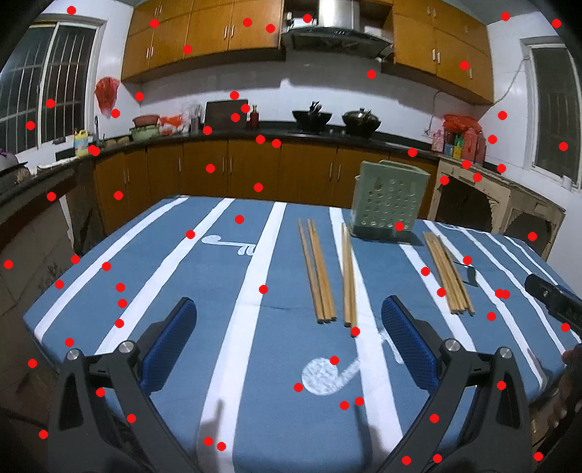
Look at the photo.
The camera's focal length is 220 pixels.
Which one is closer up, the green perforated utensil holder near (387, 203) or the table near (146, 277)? The table is closer to the camera.
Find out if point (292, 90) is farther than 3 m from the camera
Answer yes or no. no
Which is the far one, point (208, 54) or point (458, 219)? Point (458, 219) is deeper.
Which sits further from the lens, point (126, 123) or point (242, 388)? The farther one is point (126, 123).
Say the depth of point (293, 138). The depth is 1.41 m.
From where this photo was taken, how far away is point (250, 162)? Roughly 1.51 m from the viewpoint.
